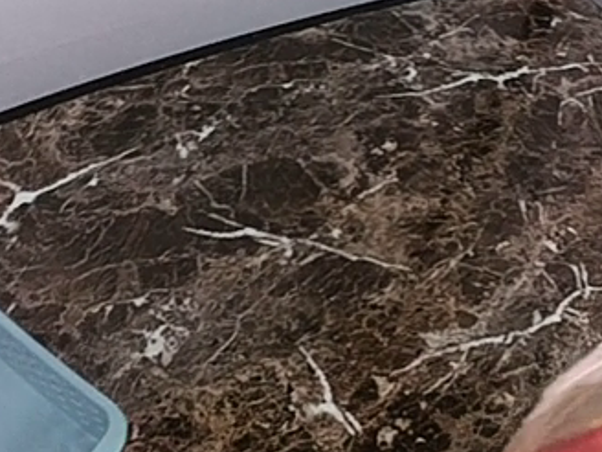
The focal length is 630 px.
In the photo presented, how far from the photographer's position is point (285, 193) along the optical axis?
49.4 cm

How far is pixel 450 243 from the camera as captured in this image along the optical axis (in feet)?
1.596

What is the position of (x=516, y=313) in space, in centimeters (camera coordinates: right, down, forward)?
(16.2, 6.8, 45.6)

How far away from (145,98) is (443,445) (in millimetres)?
370

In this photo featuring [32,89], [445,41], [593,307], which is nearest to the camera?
[593,307]

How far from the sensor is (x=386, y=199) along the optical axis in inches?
19.87

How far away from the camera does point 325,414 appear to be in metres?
0.394

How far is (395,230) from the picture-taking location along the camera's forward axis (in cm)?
48.7

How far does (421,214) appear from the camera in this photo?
502 millimetres

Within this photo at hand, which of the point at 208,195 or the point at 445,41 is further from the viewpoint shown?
the point at 445,41

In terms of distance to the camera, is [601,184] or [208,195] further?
[601,184]

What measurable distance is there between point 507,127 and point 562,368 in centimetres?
24.9

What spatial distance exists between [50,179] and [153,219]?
0.092m

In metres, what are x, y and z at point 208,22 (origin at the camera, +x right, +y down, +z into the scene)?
(-0.093, -0.196, 0.591)

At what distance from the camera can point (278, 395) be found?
399mm

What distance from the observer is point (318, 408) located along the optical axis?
0.397 m

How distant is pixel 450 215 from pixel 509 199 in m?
0.063

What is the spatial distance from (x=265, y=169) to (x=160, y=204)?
90 mm

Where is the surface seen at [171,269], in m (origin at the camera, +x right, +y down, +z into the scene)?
(-0.092, 0.031, 0.443)

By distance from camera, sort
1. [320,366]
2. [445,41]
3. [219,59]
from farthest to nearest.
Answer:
[445,41]
[219,59]
[320,366]

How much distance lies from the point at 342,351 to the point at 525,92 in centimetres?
35.9

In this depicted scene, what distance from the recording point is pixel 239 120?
1.751 feet

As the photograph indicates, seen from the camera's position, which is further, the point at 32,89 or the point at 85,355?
the point at 32,89
